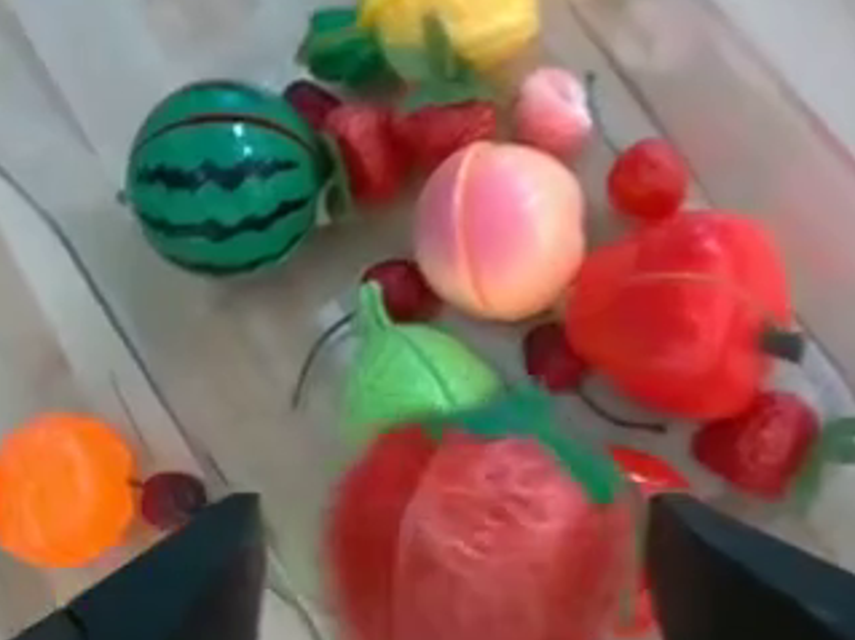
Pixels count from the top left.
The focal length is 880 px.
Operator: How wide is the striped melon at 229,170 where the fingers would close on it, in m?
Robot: 0.059 m
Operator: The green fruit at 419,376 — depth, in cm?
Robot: 25.1 cm
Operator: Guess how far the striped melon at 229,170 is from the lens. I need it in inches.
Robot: 10.4 in
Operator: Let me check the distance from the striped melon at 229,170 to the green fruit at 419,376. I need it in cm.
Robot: 8.5 cm
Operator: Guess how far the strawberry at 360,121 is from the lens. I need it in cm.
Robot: 27.7 cm
